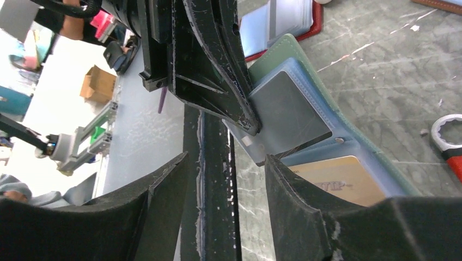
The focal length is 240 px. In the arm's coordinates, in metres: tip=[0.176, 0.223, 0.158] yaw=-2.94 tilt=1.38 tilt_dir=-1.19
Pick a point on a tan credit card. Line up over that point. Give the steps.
Tan credit card: pixel (339, 175)
Where the gripper would land: (326, 192)
Gap right in the image ≈ 0.046 m
Gap up in the image ≈ -0.005 m (measured parallel to the ground, though from here the point appears above the landing spot)
Image right, in the arm's axes = (cos(yaw), sin(yaw)) = (cos(-2.94), sin(-2.94)) = (-0.980, -0.200)
Image up, in the arm's axes = (-sin(yaw), cos(yaw)) = (0.200, -0.980)
Move = gap right * image right + gap up * image up = 0.046 * (-0.980, -0.200) + (-0.005) * (0.200, -0.980) = (-0.046, -0.004) m
Goal = tip + move = (0.176, 0.223) + (-0.046, -0.004) = (0.130, 0.219) m
Length of the move = sqrt((-0.046)^2 + (-0.004)^2) = 0.046 m
Lined up before moving (within 0.02 m)? 0.046 >= 0.02, so no
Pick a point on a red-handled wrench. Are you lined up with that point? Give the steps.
Red-handled wrench: pixel (449, 149)
Where the gripper would land: (326, 192)
Gap right in the image ≈ 0.109 m
Gap up in the image ≈ 0.019 m
Image right, in the arm's axes = (cos(yaw), sin(yaw)) = (cos(-2.94), sin(-2.94)) = (-0.980, -0.200)
Image up, in the arm's axes = (-sin(yaw), cos(yaw)) = (0.200, -0.980)
Move = gap right * image right + gap up * image up = 0.109 * (-0.980, -0.200) + 0.019 * (0.200, -0.980) = (-0.103, -0.040) m
Goal = tip + move = (0.176, 0.223) + (-0.103, -0.040) = (0.073, 0.183) m
Length of the move = sqrt((-0.103)^2 + (-0.040)^2) = 0.110 m
Lined up (within 0.02 m)? 0.110 >= 0.02, so no
